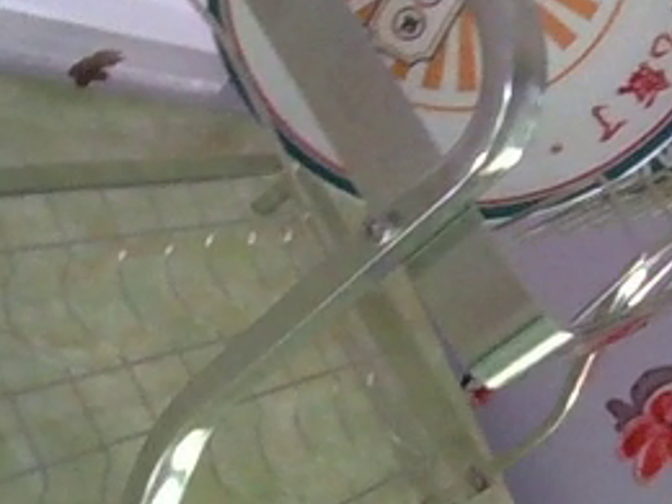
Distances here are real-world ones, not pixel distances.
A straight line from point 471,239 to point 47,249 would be 17.3 inches long.
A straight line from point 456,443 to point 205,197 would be 10.2 inches long.
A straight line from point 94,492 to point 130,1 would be 12.9 inches long.
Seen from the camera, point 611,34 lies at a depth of 12.4 inches.
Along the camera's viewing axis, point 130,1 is 27.7 inches out.
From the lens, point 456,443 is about 28.4 inches away.
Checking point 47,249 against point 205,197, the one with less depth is point 47,249.
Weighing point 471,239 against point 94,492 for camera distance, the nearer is point 471,239.
